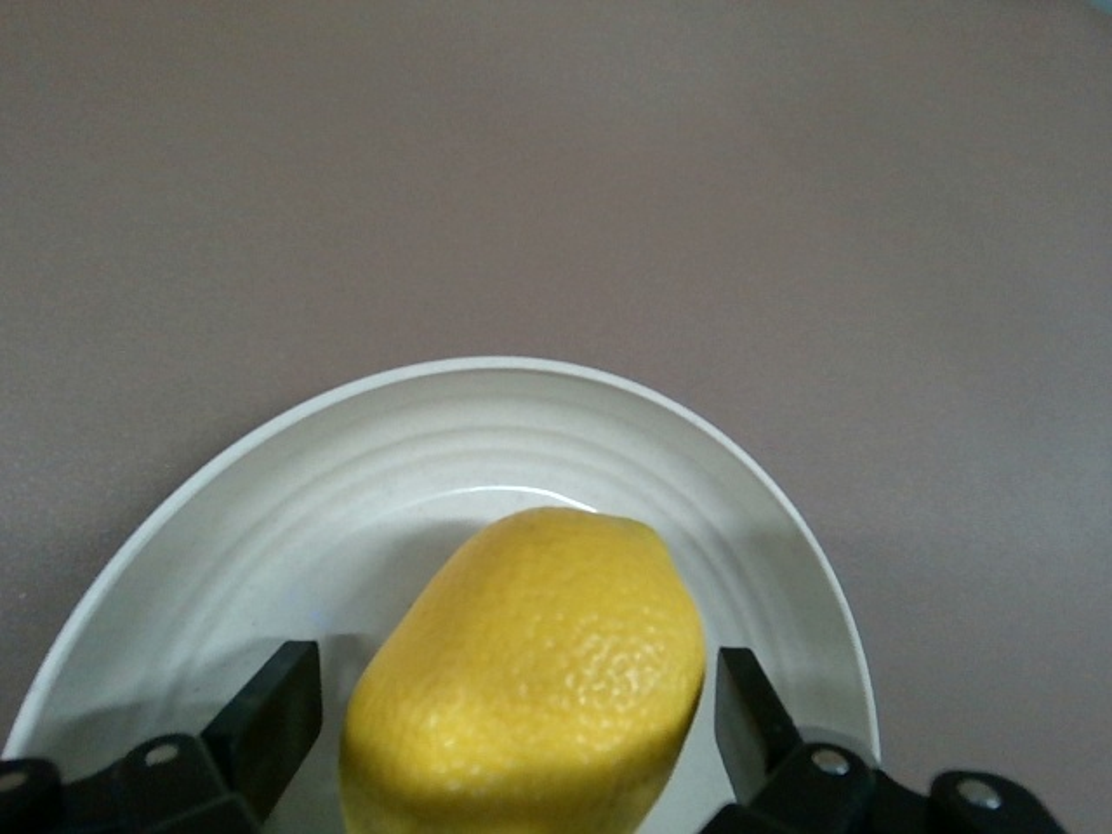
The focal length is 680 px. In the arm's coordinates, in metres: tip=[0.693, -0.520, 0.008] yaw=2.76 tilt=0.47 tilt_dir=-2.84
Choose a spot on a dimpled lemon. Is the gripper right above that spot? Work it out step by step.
Dimpled lemon: pixel (530, 680)
Spot straight below the gripper: (519, 679)
Gap right in the image ≈ -0.014 m
Gap up in the image ≈ 0.008 m
Image right, in the arm's axes = (cos(yaw), sin(yaw)) = (cos(2.76), sin(2.76)) = (-0.928, 0.372)
Image up, in the arm's axes = (-sin(yaw), cos(yaw)) = (-0.372, -0.928)
Move = gap right · image right + gap up · image up = -0.014 · (-0.928, 0.372) + 0.008 · (-0.372, -0.928) = (0.010, -0.013) m
New position = tip + move = (0.693, -0.520) + (0.010, -0.013) = (0.703, -0.533) m
Length of the move = √(0.010² + (-0.013)²) = 0.016 m
Lined up (within 0.02 m)? 0.016 < 0.02, so yes
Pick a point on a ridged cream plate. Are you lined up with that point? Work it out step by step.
Ridged cream plate: pixel (523, 436)
Spot straight below the gripper: (519, 679)
Gap right in the image ≈ 0.001 m
Gap up in the image ≈ 0.060 m
Image right, in the arm's axes = (cos(yaw), sin(yaw)) = (cos(2.76), sin(2.76)) = (-0.928, 0.372)
Image up, in the arm's axes = (-sin(yaw), cos(yaw)) = (-0.372, -0.928)
Move = gap right · image right + gap up · image up = 0.001 · (-0.928, 0.372) + 0.060 · (-0.372, -0.928) = (-0.023, -0.055) m
New position = tip + move = (0.693, -0.520) + (-0.023, -0.055) = (0.670, -0.575) m
Length of the move = √((-0.023)² + (-0.055)²) = 0.060 m
Lined up (within 0.02 m)? 0.060 ≥ 0.02, so no
